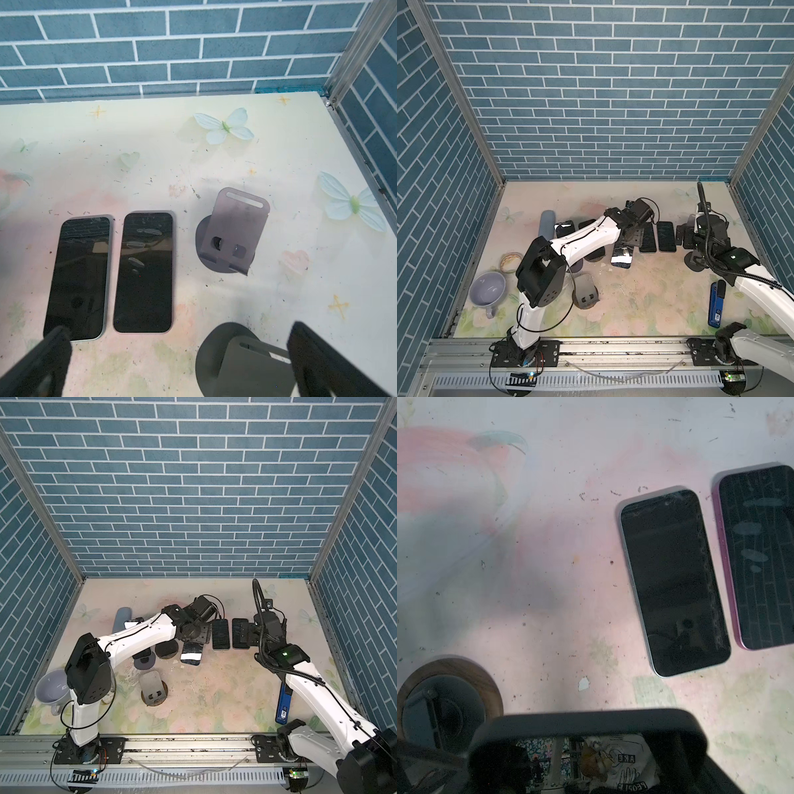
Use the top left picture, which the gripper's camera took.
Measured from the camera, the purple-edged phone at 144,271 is 11.5 inches away.
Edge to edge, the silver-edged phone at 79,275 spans 2.8 inches.
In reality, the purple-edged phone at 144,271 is 2.8 inches wide.
